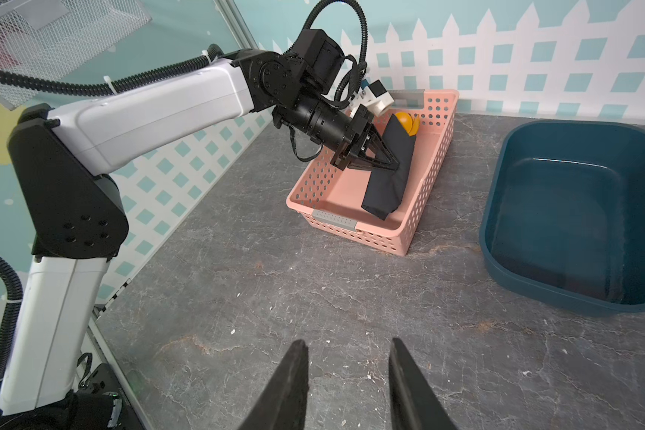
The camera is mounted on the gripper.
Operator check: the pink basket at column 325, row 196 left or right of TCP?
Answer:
Should be left.
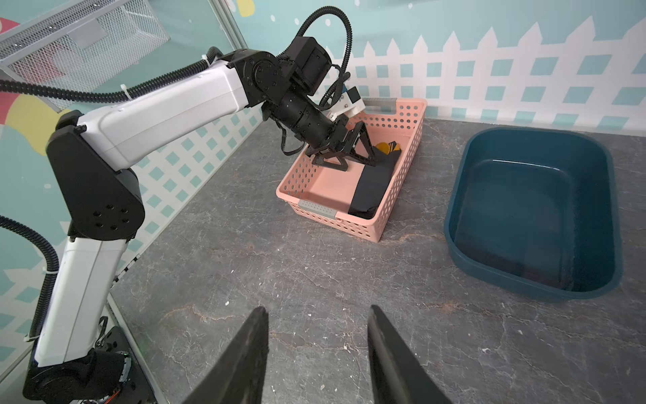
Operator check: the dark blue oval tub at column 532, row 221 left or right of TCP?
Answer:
Should be right.
